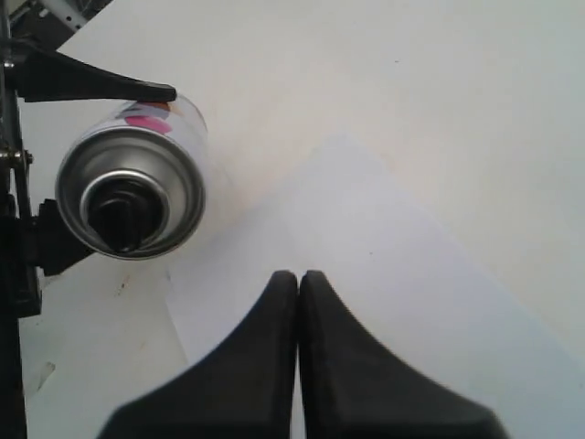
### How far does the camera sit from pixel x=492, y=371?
approx. 27.2 cm

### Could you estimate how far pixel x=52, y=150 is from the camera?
approx. 66.7 cm

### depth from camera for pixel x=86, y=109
approx. 67.9 cm

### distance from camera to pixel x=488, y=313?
approx. 28.9 cm

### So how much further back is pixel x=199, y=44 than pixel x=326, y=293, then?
approx. 51.3 cm

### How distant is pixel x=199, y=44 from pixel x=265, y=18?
approx. 10.4 cm

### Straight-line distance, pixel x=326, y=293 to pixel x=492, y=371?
approx. 21.9 cm

